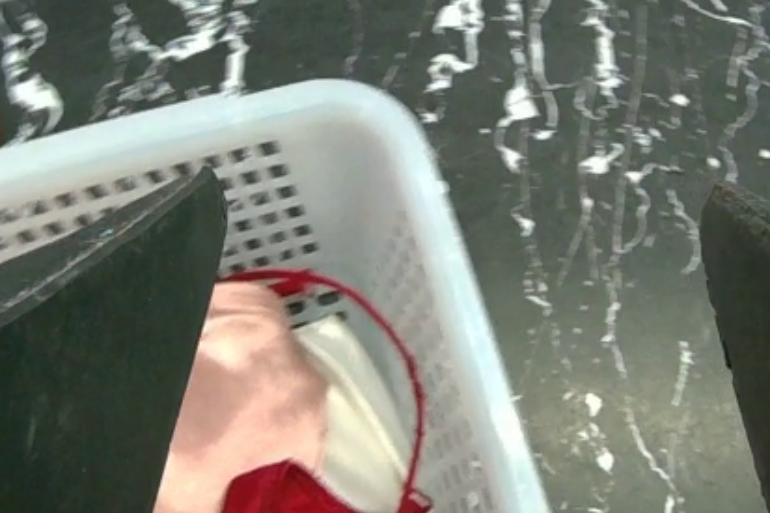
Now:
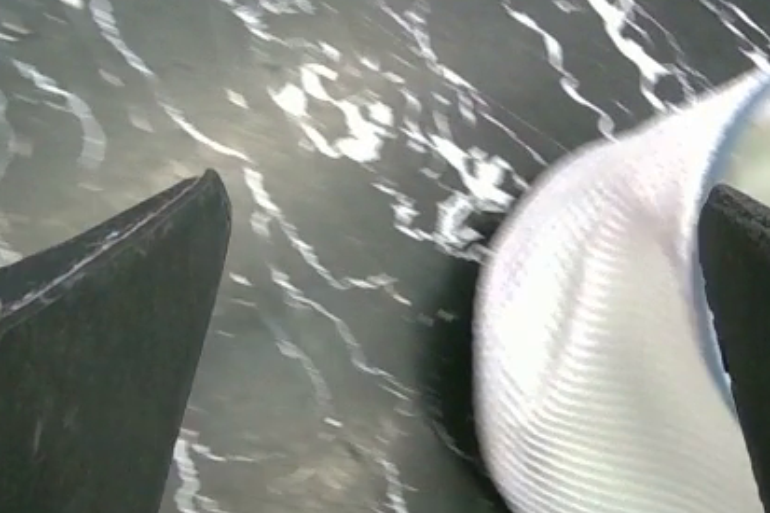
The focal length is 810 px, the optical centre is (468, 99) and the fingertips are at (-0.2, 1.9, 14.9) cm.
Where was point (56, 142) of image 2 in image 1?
[671, 247]
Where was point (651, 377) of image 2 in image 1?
out of view
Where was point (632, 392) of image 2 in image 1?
out of view
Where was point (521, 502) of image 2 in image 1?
out of view
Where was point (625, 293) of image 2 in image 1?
out of view
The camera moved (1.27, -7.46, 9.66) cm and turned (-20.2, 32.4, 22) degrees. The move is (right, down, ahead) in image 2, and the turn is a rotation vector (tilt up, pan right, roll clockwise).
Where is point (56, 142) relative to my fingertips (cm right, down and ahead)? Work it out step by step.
Same point in image 1: (671, 247)
Lens distortion: small
With the camera's turn undone = (671, 247) rotated by (20.2, -32.4, -22) degrees = (191, -40)
Disparity in y = -40 - 142 = -182 px
Pixels from centre = -40 - 99 = -139 px
Depth = (focal length × move down - pixels from centre × move ahead) / disparity = (810 × (-7.46) - (-139) × 9.66) / (-182) = (-6042.6 - (-1342.74)) / (-182) = -4699.86 / (-182) = 25.8 cm
Right of the camera = (x - centre x) × depth / focal length = (56 - 468) × 25.8 / 810 = -13.1 cm
Down from the camera = (y - centre y) × depth / focal length = (142 - 99) × 25.8 / 810 = 1.4 cm
From the fingertips = (right, down, depth) - fingertips = (-13.1, 1.4, 25.8) - (-0.2, 1.9, 14.9) = (-12.9, -0.5, 10.9) cm
Between the fingers? no
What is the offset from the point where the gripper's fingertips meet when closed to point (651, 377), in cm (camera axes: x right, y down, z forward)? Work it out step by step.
Same point in image 1: out of view, so can't triangulate
Depth by eye ≈ 22.8 cm
Right of the camera = (x - centre x) × depth / focal length = (651 - 468) × 22.8 / 810 = 5.2 cm
Down from the camera = (y - centre y) × depth / focal length = (377 - 99) × 22.8 / 810 = 7.8 cm
From the fingertips = (right, down, depth) - fingertips = (5.2, 7.8, 22.8) - (-0.2, 1.9, 14.9) = (5.4, 5.9, 7.9) cm
Between the fingers? no
